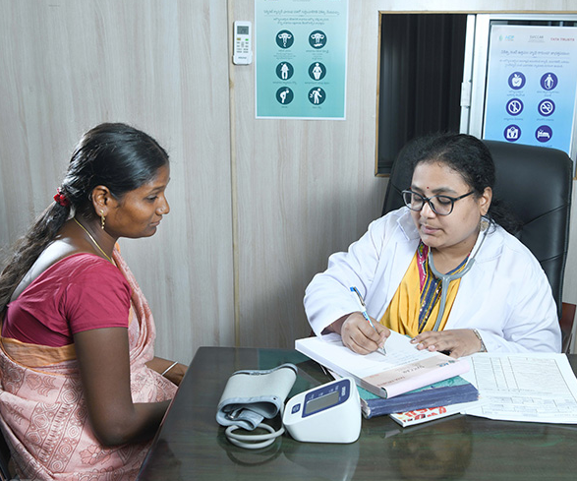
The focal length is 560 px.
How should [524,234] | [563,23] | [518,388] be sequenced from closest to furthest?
[518,388]
[524,234]
[563,23]

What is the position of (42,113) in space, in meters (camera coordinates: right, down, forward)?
(-1.09, -0.56, 2.47)

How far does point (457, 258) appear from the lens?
5.55ft

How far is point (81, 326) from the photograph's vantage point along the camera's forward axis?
1.11m

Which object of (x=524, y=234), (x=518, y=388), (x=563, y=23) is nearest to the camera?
(x=518, y=388)

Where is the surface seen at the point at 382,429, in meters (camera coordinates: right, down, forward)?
(0.17, 0.34, 1.01)

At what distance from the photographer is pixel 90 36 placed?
7.83ft

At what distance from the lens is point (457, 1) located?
2.29 m

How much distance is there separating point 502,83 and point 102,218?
183 centimetres

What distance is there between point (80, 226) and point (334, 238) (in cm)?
144

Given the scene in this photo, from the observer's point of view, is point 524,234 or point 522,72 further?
point 522,72

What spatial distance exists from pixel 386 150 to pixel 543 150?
767 millimetres

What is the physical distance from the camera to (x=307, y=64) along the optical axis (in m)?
2.39

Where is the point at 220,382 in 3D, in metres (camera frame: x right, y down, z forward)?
(-0.14, 0.30, 1.19)

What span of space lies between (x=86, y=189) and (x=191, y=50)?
4.19 feet

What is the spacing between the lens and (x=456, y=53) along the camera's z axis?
2384mm

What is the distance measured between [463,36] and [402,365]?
1.70 metres

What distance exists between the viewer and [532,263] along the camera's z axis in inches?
63.8

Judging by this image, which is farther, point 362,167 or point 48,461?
point 362,167

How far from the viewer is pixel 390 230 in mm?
1808

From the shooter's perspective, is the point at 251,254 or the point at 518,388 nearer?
the point at 518,388

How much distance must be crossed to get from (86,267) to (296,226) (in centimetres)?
147

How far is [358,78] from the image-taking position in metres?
2.38
